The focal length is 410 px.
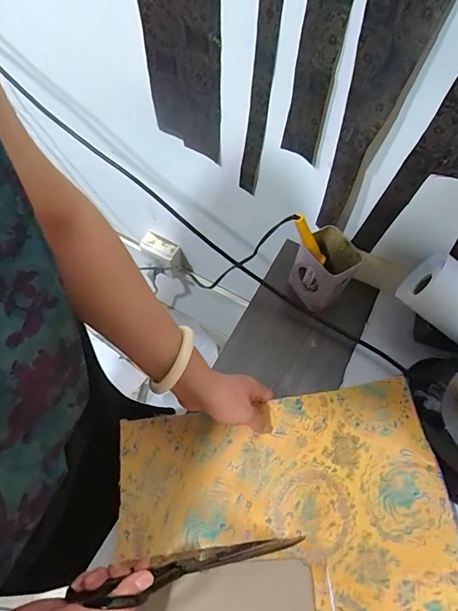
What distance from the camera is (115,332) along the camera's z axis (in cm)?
42.5

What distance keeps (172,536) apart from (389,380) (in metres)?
0.329

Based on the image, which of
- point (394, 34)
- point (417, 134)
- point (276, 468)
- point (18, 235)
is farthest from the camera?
point (276, 468)

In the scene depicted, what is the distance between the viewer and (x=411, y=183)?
504mm

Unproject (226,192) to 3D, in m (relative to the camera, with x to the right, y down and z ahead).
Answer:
(-0.004, -0.185, 0.680)

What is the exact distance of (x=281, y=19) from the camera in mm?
405

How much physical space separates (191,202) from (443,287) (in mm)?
442

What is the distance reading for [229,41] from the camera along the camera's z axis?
45.4cm

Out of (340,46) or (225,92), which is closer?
(340,46)

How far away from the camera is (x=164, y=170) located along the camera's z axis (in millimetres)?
714

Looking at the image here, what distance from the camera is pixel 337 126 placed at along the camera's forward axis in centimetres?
48.9

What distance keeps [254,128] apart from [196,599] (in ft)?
1.926

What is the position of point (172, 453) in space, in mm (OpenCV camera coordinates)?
(-71, 187, 526)

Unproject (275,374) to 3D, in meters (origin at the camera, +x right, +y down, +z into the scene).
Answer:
(0.069, 0.102, 0.606)

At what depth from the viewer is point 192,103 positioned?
561mm

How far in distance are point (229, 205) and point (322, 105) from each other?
264 mm

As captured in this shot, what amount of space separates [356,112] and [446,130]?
9.8 cm

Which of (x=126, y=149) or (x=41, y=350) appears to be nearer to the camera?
(x=41, y=350)

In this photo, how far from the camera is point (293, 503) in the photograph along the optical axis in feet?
1.624

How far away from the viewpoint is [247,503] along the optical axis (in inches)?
19.54

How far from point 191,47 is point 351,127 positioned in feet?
0.686

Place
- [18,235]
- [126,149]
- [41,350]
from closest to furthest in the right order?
1. [18,235]
2. [41,350]
3. [126,149]

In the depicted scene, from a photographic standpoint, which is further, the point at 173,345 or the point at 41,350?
the point at 173,345
